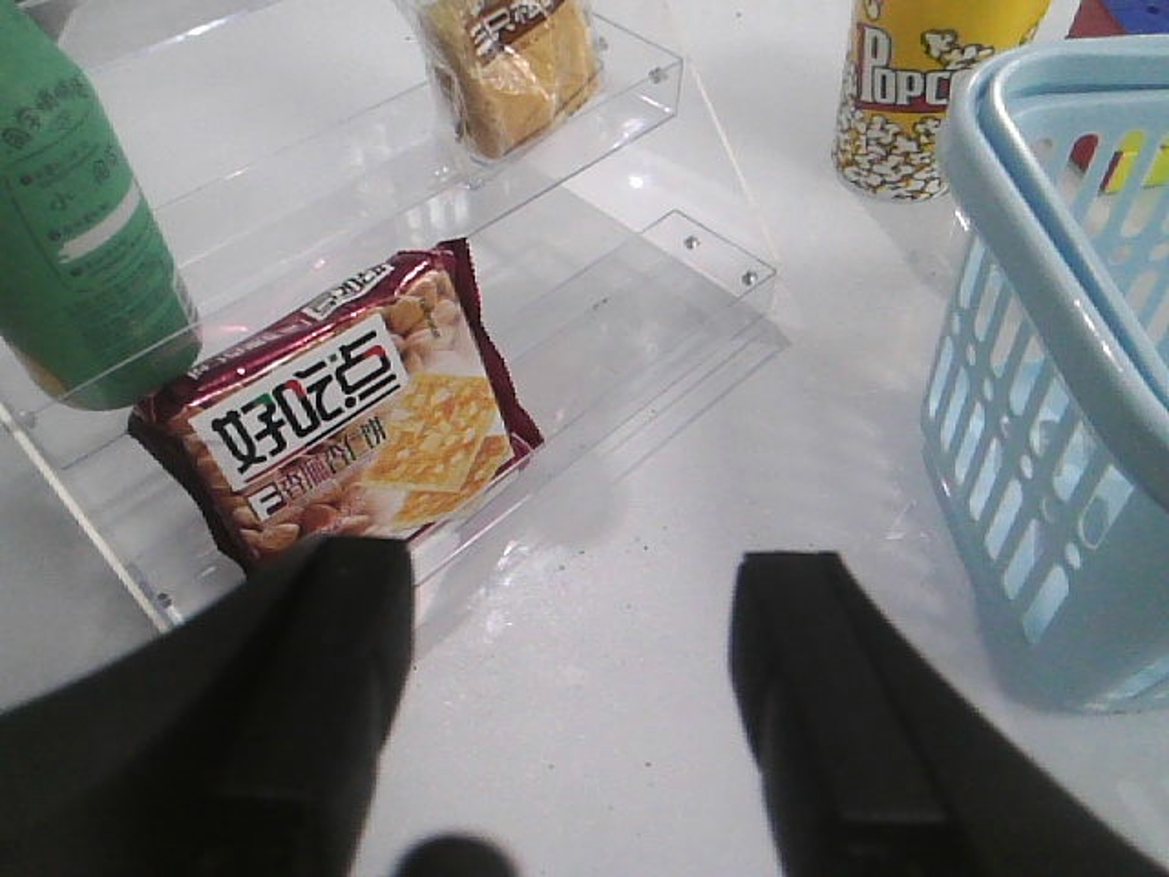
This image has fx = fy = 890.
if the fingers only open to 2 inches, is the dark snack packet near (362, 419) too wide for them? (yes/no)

yes

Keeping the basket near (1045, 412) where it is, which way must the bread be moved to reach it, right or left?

right

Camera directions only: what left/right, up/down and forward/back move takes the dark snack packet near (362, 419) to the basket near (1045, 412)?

10 inches right, 0 inches up, 2 inches back

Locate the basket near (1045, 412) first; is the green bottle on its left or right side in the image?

left

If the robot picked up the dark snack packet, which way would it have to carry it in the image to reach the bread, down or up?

up

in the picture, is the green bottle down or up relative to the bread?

down

